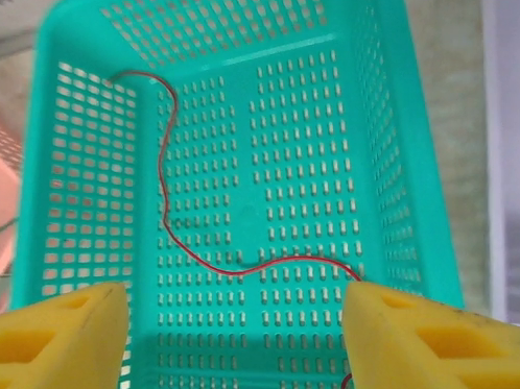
> For alignment with the teal basket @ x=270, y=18, would you move the gripper left or right?
right
> The teal basket: still ahead of the fingertips after they advance 39 cm in the direction they face?
no
